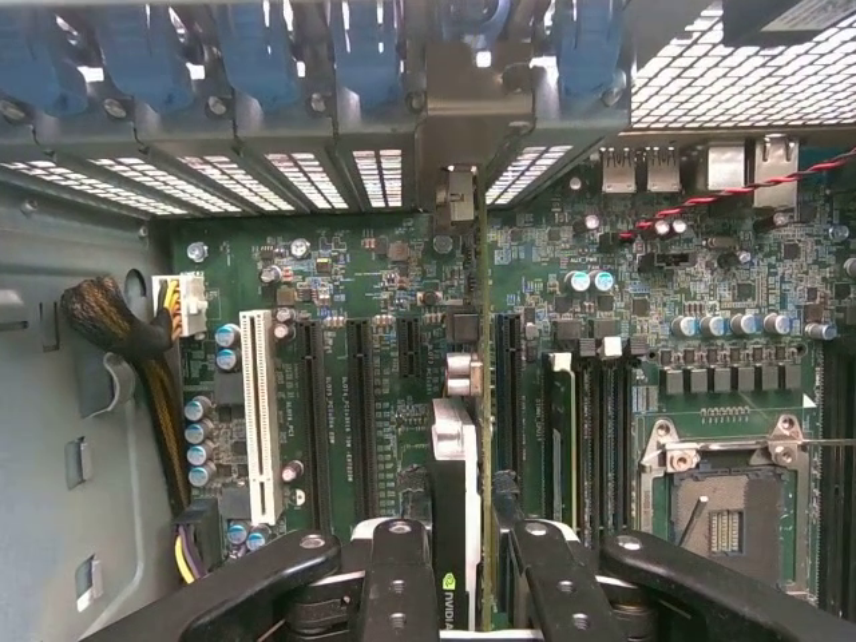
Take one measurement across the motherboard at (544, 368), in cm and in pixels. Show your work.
Real size ~ 27.7 cm
Edge pixels: (185, 340), (825, 390)
Apparent size = sqrt((825 - 185)**2 + (390 - 340)**2) = 642 px
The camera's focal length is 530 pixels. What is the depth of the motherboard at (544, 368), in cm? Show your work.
Depth = focal length * real size / apparent size = 530 * 27.7 / 642 = 22.9 cm
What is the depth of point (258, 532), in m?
0.22
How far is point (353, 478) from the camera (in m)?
0.22
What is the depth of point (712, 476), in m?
0.23
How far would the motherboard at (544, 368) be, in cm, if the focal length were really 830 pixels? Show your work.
Depth = focal length * real size / apparent size = 830 * 27.7 / 642 = 35.8 cm
